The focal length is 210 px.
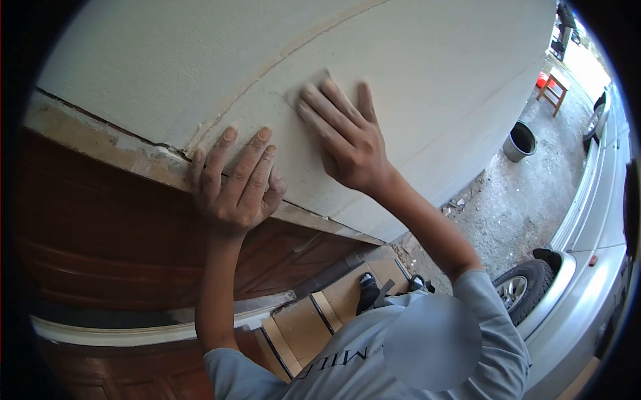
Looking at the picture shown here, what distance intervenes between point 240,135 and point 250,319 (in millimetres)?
1384

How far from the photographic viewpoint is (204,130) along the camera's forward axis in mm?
138

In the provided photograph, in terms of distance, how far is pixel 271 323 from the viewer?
4.277 feet

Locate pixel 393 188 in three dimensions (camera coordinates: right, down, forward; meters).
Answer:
(0.087, -0.026, 0.254)

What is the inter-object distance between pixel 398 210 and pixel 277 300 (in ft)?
4.510

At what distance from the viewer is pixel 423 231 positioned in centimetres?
27.3

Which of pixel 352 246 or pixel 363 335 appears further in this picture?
pixel 352 246

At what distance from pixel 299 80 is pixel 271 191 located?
115 mm

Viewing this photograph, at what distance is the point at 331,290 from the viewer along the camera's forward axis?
1424mm

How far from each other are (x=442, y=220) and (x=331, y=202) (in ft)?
0.658

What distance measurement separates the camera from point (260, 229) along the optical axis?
0.546 m

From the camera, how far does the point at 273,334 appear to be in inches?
48.69

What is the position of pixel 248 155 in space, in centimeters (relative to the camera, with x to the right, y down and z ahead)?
(-6.8, -4.6, 16.5)

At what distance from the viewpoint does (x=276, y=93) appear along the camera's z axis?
0.480 ft

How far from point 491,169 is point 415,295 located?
1598mm

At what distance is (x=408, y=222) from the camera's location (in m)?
0.277

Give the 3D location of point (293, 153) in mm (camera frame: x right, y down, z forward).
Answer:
(-38, -64, 227)

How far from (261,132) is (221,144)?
3.8 centimetres

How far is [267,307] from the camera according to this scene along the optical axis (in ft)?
4.293
